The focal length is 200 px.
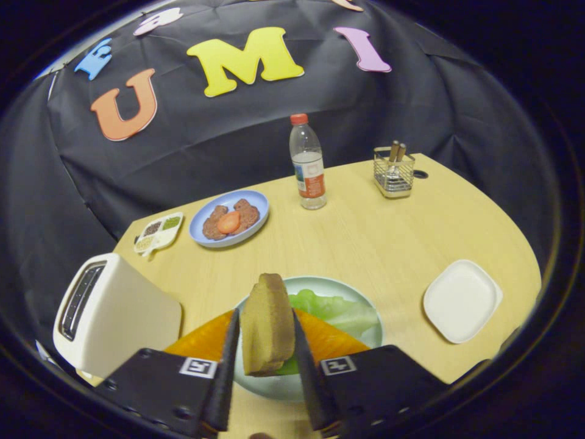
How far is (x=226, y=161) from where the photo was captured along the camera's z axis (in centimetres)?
65.3

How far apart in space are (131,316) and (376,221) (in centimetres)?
44.7

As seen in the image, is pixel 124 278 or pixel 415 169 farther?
pixel 415 169

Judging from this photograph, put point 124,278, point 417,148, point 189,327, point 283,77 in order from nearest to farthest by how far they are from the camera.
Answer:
point 124,278
point 189,327
point 283,77
point 417,148

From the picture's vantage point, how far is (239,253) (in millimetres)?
371

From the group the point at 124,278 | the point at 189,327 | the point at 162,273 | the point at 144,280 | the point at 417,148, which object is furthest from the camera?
the point at 417,148

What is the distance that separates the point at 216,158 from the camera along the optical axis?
635mm

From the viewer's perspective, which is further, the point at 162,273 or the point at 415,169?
the point at 415,169

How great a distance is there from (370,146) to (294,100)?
36.5 cm

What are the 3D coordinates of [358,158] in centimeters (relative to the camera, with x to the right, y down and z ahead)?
(27.6, -28.1, 73.5)

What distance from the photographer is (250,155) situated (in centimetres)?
65.8

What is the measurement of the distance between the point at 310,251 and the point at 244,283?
13.1 centimetres

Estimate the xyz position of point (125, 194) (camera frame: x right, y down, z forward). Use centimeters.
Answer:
(-69.3, -13.0, 59.8)

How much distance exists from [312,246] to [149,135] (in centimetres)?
70.6

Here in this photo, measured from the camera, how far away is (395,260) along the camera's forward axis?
28.8 centimetres

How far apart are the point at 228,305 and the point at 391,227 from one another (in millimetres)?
336

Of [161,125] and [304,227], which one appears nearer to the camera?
[304,227]

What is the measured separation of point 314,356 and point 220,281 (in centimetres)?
28.3

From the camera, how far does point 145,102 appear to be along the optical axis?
427mm

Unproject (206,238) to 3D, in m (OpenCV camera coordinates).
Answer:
(-0.195, 0.050, 0.415)

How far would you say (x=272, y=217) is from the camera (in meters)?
0.454

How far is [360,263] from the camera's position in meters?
0.299

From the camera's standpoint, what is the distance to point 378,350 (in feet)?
0.218
